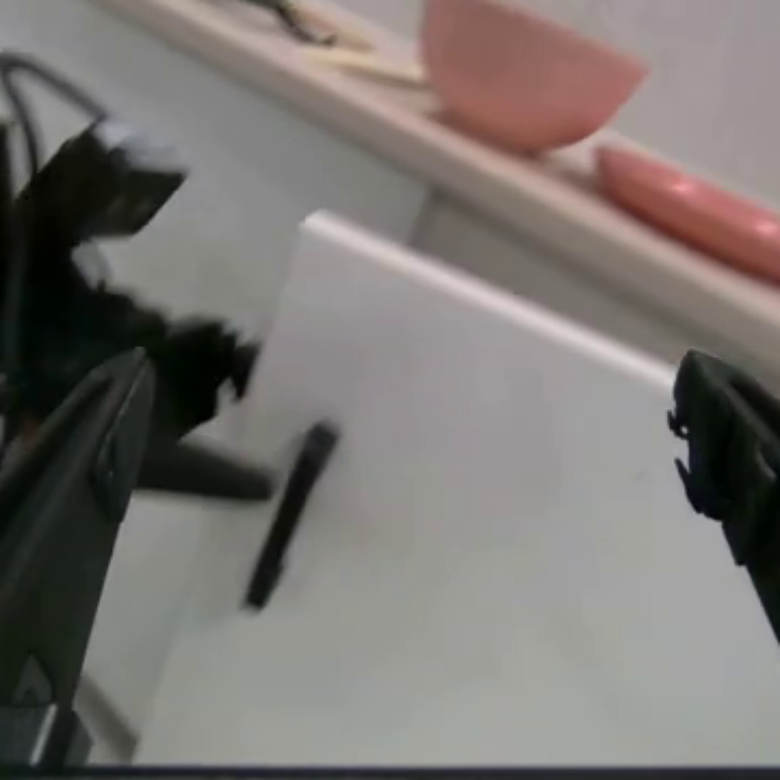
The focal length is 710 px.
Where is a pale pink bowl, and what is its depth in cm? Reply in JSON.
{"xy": [531, 83], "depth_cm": 38.6}
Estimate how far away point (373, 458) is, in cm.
28.6
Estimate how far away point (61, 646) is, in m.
0.085
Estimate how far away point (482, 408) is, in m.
0.265
